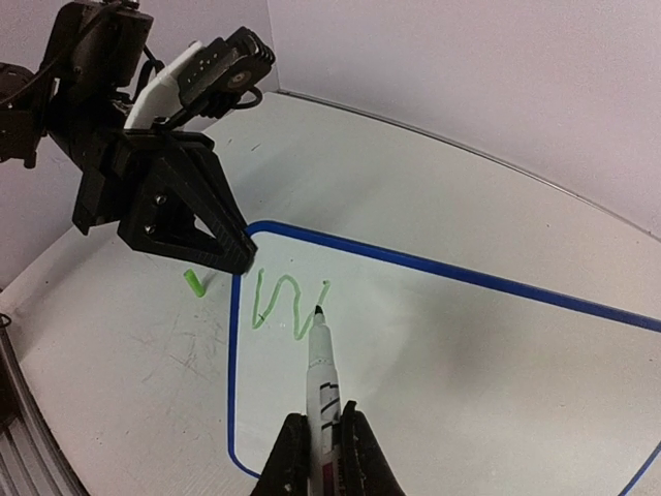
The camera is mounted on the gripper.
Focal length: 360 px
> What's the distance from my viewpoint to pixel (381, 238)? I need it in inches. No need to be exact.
17 inches, roughly.
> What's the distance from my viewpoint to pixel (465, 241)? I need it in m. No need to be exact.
About 0.43 meters.
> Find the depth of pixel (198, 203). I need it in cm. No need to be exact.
About 18 centimeters from the camera.
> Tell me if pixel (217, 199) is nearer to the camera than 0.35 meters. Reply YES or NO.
YES
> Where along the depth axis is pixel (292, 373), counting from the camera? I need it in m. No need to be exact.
0.21 meters from the camera.
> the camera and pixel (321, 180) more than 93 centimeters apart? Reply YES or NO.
NO
